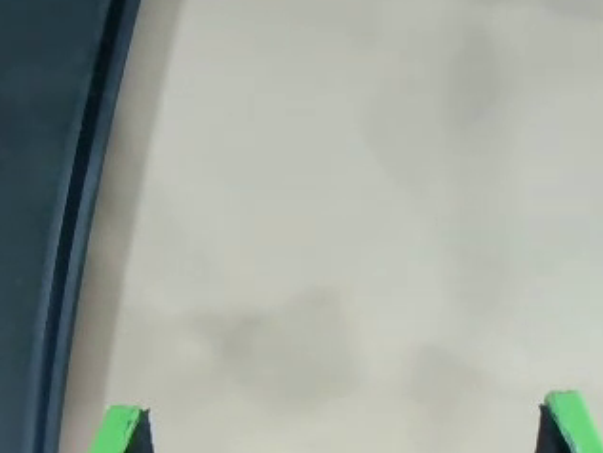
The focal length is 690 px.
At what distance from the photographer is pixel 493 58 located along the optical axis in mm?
247

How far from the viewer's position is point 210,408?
248 millimetres

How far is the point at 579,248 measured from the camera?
0.811 ft

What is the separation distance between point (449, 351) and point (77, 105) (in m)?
0.165

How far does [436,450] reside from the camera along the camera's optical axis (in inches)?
9.76

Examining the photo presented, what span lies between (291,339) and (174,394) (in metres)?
0.049

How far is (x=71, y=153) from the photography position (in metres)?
0.245

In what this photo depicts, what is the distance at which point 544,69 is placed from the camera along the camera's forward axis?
0.247 m

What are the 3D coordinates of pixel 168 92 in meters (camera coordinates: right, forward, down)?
(-0.049, 0.247, -0.049)

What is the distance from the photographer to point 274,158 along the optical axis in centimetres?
24.7

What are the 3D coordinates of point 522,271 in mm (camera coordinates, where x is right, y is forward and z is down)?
(82, 247, 17)

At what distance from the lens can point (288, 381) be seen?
0.248m

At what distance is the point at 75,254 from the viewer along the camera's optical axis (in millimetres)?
237

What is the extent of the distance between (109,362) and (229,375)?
0.045m

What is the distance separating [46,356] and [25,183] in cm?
6.5

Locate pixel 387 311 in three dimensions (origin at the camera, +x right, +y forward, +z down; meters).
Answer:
(0.031, 0.247, 0.031)

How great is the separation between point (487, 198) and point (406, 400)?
3.17 inches

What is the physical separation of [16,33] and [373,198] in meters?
0.151
